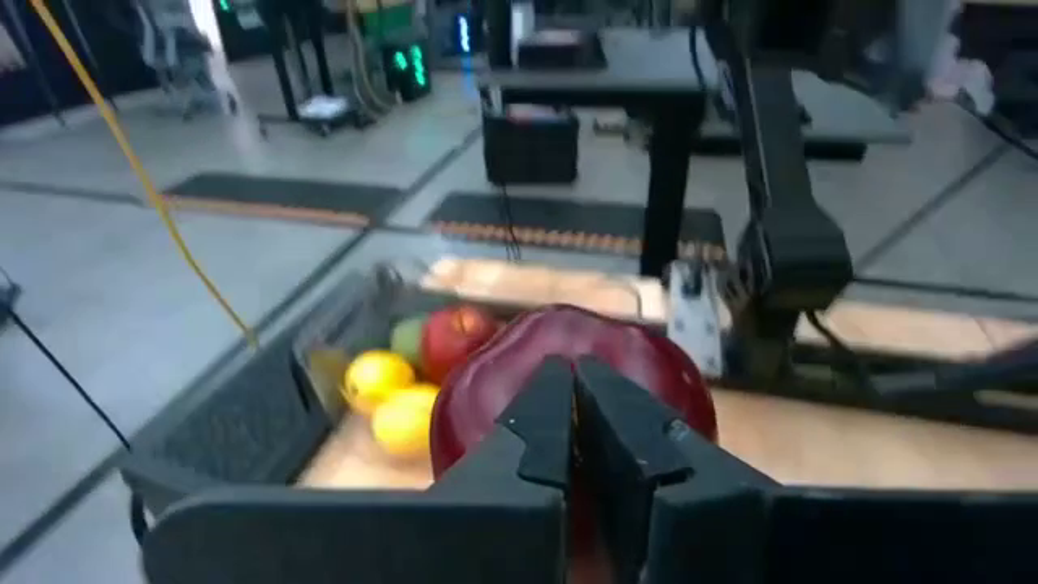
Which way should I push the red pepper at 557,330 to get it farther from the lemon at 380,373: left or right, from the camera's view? right
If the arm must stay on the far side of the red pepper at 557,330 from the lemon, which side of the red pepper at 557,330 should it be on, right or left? right
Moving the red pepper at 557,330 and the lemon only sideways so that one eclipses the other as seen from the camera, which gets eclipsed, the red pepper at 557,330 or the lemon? the lemon
